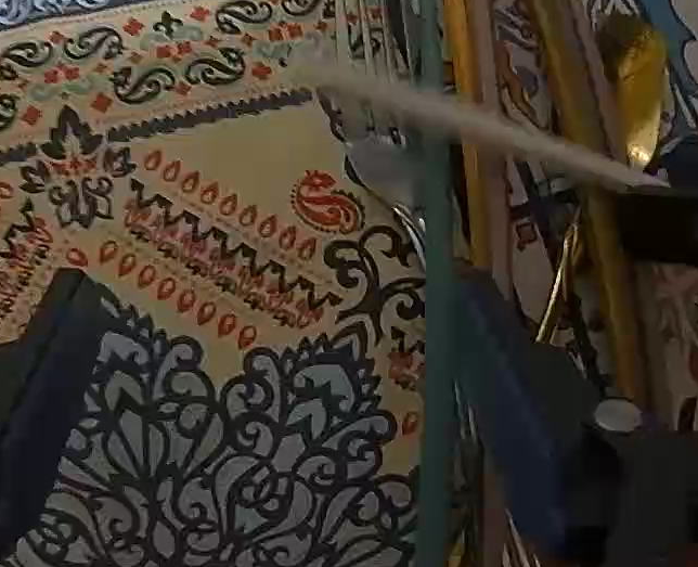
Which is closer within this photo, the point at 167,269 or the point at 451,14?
the point at 167,269

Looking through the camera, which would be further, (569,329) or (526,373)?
(569,329)

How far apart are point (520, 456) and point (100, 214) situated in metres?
0.105

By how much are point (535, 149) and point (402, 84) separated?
0.039 meters

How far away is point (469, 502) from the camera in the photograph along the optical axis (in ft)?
0.486

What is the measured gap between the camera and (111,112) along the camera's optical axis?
0.149 m

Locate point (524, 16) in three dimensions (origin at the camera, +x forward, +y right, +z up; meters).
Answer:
(0.178, 0.053, 0.074)

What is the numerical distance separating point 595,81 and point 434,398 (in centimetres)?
9.2

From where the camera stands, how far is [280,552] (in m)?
0.140

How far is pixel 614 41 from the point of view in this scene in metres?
0.168

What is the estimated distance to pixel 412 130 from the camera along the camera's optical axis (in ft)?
0.536

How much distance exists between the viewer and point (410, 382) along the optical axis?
0.153 m

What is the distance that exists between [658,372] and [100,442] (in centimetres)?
13.5

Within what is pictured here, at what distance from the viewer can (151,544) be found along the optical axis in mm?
135

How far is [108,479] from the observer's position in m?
0.135

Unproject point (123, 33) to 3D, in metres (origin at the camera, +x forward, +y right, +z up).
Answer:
(0.153, -0.057, 0.062)

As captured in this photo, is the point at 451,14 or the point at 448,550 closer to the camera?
the point at 448,550

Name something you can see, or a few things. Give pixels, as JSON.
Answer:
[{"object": "green handle", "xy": [434, 284]}]
